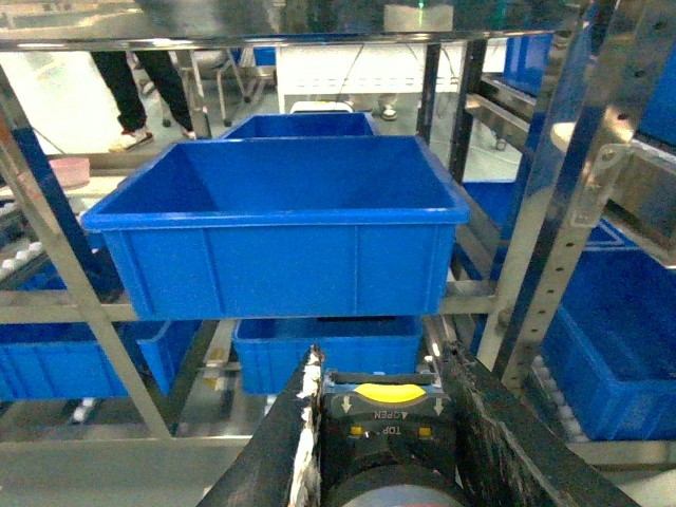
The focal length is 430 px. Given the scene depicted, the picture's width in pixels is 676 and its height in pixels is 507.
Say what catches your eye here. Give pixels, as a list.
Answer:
- pink bowl (69, 169)
- big empty blue container (281, 228)

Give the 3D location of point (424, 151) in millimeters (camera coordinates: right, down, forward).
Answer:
(134, -186, 720)

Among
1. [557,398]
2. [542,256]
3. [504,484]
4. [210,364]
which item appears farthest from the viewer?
[210,364]

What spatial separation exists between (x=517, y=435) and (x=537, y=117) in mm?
559

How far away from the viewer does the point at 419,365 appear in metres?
1.127

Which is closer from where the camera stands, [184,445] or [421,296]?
[421,296]

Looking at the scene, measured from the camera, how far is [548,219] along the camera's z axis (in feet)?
1.965

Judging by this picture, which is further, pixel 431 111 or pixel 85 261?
pixel 431 111

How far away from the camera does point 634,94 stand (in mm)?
481

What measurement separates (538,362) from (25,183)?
0.976 m

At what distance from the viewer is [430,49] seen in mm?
1042

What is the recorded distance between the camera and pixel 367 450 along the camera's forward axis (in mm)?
79

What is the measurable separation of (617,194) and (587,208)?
0.124ft

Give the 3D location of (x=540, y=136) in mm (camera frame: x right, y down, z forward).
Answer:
(242, -155, 524)

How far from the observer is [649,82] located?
47.1 cm

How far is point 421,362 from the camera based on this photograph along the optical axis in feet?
3.739

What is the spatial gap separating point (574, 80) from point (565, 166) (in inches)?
4.01

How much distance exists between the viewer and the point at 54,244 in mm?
569
